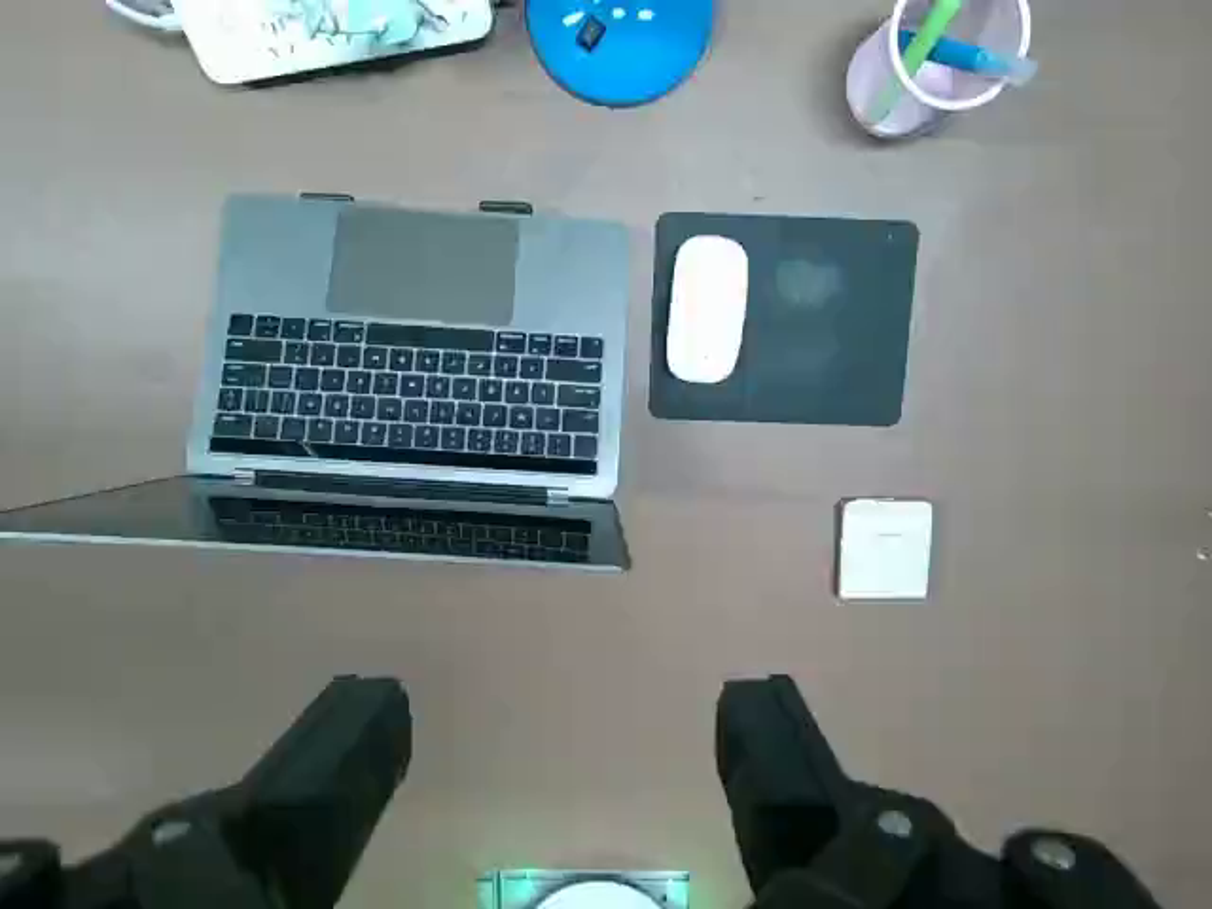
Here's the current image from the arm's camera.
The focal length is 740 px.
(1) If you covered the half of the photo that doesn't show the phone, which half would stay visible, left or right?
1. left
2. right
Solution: 2
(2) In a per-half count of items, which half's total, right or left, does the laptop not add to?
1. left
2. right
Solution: 2
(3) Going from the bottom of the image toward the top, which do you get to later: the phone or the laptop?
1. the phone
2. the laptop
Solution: 2
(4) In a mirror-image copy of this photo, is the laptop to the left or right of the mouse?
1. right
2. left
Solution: 1
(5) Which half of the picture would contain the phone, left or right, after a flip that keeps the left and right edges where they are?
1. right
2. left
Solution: 1
